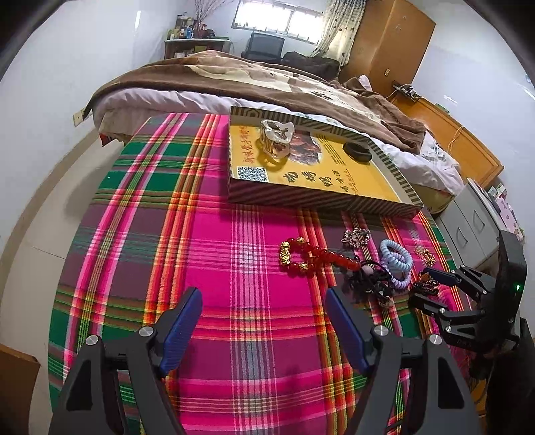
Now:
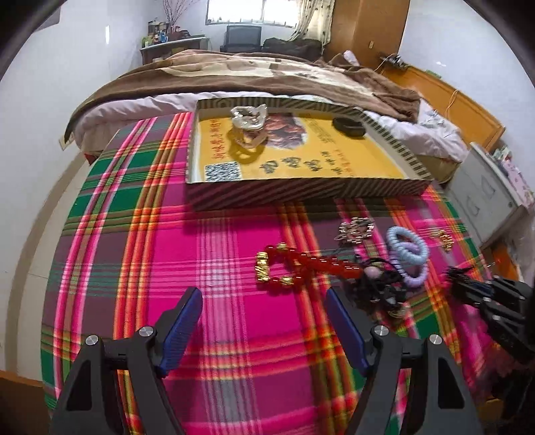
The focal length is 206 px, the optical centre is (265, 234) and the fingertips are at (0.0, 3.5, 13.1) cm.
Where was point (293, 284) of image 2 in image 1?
[307, 269]
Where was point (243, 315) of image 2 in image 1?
[267, 289]
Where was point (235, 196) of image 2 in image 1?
[264, 196]
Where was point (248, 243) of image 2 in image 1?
[272, 234]
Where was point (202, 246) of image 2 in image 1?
[236, 231]
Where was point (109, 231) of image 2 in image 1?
[147, 206]
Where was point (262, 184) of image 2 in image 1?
[287, 190]
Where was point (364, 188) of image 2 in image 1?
[366, 205]
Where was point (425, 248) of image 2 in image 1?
[410, 260]
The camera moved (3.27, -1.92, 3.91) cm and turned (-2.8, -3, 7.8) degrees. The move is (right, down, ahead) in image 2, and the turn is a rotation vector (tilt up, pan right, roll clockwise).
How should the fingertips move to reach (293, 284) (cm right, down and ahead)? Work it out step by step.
Match in image 1: (307, 269)
Lens distortion: small
Corrected for the turn = (307, 269) rotated by (2.8, 3, -7.8) degrees = (322, 252)
Shift in y = 252 - 284 = -32 px
Pixels from centre = 252 - 234 = 18 px
Depth = (focal length · move down - pixels from centre · move ahead) / shift = (206 · (-1.92) - 18 · 3.91) / (-32) = (-395.52 - 70.38) / (-32) = -465.9 / (-32) = 14.6 cm
Right of the camera = (x - centre x) · depth / focal length = (293 - 265) · 14.6 / 206 = 2.0 cm
Down from the camera = (y - centre y) · depth / focal length = (284 - 234) · 14.6 / 206 = 3.5 cm
From the fingertips = (right, down, depth) - fingertips = (2.0, 3.5, 14.6) - (0.0, 3.5, 13.1) = (2.0, 0.0, 1.5) cm
Would the fingertips close on that exact spot? maybe
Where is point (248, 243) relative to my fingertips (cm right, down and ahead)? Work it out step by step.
Match in image 1: (272, 234)
Lens distortion: small
Corrected for the turn = (272, 234) rotated by (2.8, 3, -7.8) degrees = (282, 222)
Shift in x = 282 - 248 = 34 px
Pixels from centre = 282 - 265 = 17 px
Depth = (focal length · move right - pixels from centre · move ahead) / shift = (206 · 3.27 - 17 · 3.91) / 34 = (673.62 - 66.47) / 34 = 607.15 / 34 = 17.9 cm
Right of the camera = (x - centre x) · depth / focal length = (248 - 265) · 17.9 / 206 = -1.5 cm
Down from the camera = (y - centre y) · depth / focal length = (243 - 234) · 17.9 / 206 = 0.8 cm
From the fingertips = (right, down, depth) - fingertips = (-1.5, 0.8, 17.9) - (0.0, 3.5, 13.1) = (-1.5, -2.7, 4.8) cm
Would the fingertips close on that exact spot? no
